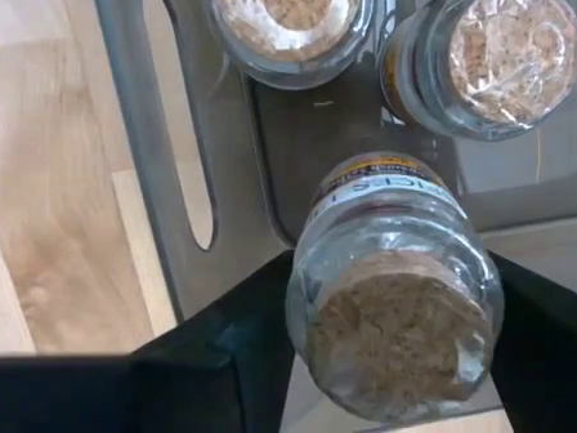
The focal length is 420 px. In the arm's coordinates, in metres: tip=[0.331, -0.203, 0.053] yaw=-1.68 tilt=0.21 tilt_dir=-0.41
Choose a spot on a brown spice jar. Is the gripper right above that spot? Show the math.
Brown spice jar: at (393, 290)
Going straight down, the gripper lands at: (379, 271)
Error right in the image ≈ -0.004 m
Error up in the image ≈ 0.012 m, ignoring height (the point only appears below the landing spot because of the viewpoint)
Image right, in the arm's axes = (cos(yaw), sin(yaw)) = (cos(-1.68), sin(-1.68)) = (-0.109, -0.994)
Image up, in the arm's axes = (-sin(yaw), cos(yaw)) = (0.994, -0.109)
Move = error right * image right + error up * image up = -0.004 * (-0.109, -0.994) + 0.012 * (0.994, -0.109) = (0.012, 0.003) m
Goal = tip + move = (0.331, -0.203) + (0.012, 0.003) = (0.343, -0.200) m
Distance to move = sqrt(0.012^2 + 0.003^2) = 0.012 m
Lined up (within 0.02 m)? 0.012 < 0.02, so yes
